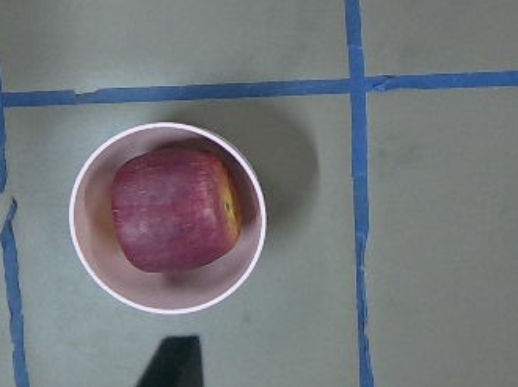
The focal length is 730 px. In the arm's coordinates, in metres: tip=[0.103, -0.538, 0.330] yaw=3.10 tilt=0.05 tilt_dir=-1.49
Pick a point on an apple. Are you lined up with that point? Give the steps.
Apple: at (176, 210)
Where the gripper would land: (391, 148)
Offset right in the image ≈ -0.128 m
Offset up in the image ≈ -0.025 m
Image right, in the arm's axes = (cos(yaw), sin(yaw)) = (cos(3.10), sin(3.10)) = (-0.999, 0.042)
Image up, in the arm's axes = (-sin(yaw), cos(yaw)) = (-0.042, -0.999)
Move = offset right × image right + offset up × image up = -0.128 × (-0.999, 0.042) + (-0.025) × (-0.042, -0.999) = (0.129, 0.020) m
Target = tip + move = (0.103, -0.538) + (0.129, 0.020) = (0.232, -0.518) m
Length of the move = √(0.129² + 0.020²) = 0.131 m
Lined up (within 0.02 m)? 0.131 ≥ 0.02, so no
